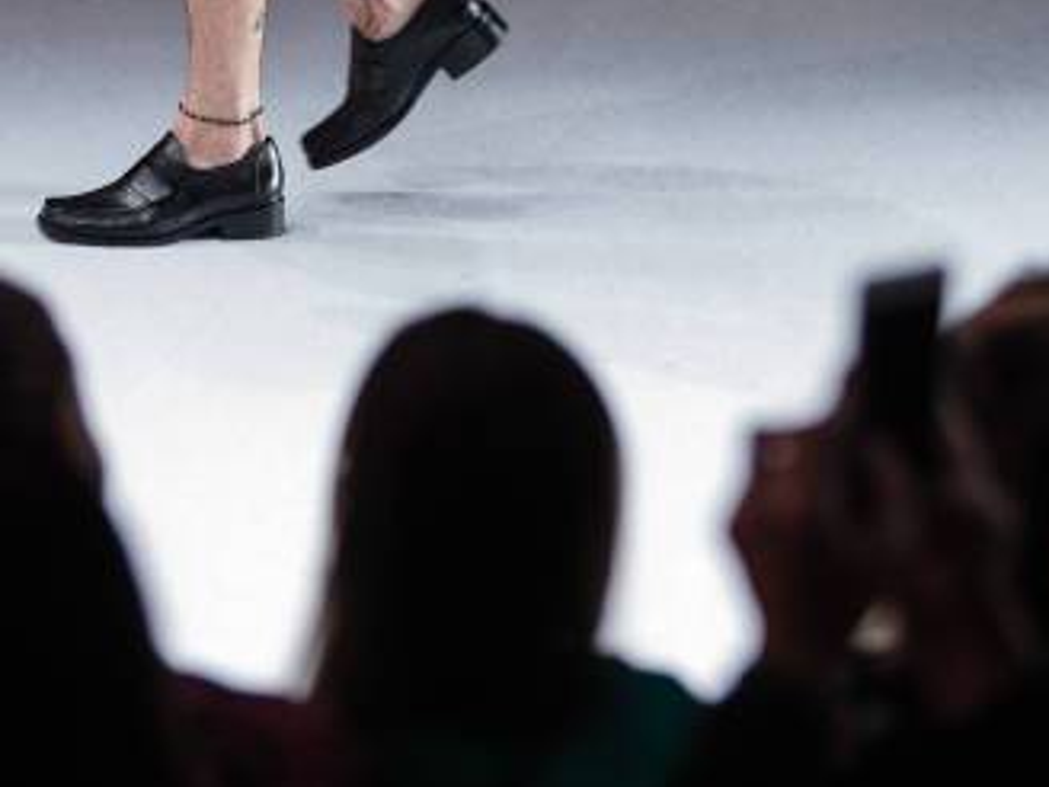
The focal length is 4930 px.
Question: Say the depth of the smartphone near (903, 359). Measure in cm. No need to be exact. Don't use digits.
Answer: two hundred eighty-seven centimetres

